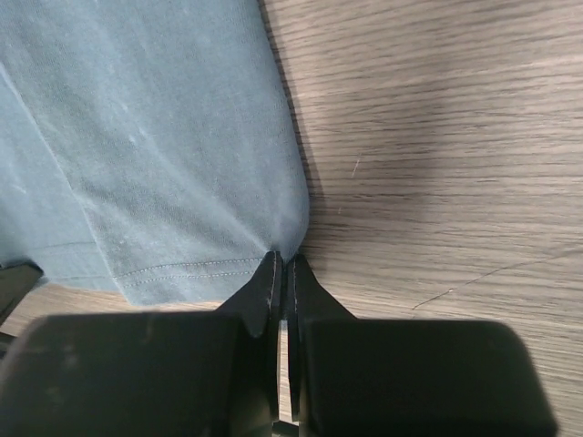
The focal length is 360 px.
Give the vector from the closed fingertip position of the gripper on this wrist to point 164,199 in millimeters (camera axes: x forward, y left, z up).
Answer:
(8, 54, 26)

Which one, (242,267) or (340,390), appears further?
(242,267)

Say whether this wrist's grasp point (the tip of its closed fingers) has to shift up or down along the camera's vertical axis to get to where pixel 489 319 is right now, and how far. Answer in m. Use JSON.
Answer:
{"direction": "down", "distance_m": 0.019}

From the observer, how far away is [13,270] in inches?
9.07

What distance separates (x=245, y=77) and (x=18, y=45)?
0.103m

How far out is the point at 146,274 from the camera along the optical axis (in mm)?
188

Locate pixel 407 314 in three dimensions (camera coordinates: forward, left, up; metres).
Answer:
(0.145, -0.047, -0.039)

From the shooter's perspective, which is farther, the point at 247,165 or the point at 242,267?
the point at 242,267

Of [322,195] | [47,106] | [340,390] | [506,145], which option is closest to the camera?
[340,390]

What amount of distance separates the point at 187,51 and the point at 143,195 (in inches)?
2.74

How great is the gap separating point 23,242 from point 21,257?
16 millimetres

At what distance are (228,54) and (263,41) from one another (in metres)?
0.013

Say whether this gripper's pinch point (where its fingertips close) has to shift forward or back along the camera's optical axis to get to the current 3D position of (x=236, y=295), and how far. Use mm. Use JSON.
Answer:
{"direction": "back", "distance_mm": 54}

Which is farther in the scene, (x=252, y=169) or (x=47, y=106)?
(x=47, y=106)

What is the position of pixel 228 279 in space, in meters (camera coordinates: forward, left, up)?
(0.167, 0.030, -0.029)

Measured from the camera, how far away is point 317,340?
0.035 metres

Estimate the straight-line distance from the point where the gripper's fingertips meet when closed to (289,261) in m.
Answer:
0.016

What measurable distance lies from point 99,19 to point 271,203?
3.53 inches

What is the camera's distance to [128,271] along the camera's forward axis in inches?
7.56

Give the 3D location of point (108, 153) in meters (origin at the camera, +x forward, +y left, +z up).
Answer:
(0.157, 0.081, 0.029)

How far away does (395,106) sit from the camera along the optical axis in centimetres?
10.6

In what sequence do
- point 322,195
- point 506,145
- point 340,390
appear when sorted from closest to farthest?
point 340,390
point 506,145
point 322,195

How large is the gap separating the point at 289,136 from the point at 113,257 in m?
0.126

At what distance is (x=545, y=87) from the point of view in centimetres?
9.0

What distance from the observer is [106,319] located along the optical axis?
0.035 metres

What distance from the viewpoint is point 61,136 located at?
16.2cm

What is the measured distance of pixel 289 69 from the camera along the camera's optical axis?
0.113 metres
